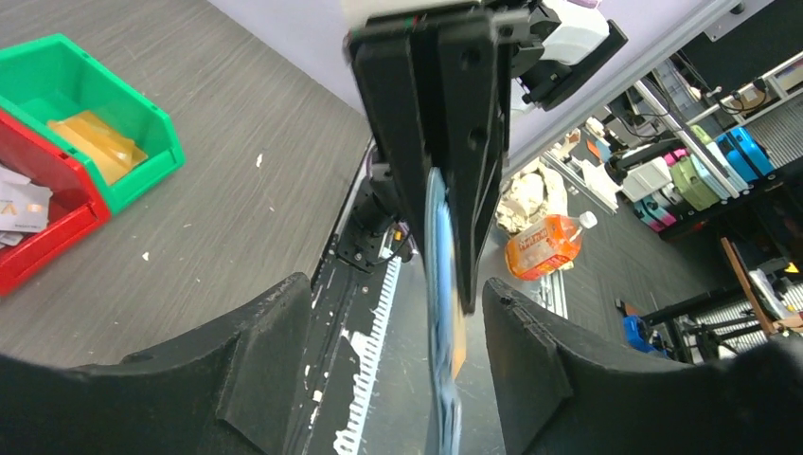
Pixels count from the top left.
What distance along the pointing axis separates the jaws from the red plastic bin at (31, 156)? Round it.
about 9 inches
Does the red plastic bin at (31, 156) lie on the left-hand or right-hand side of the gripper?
left
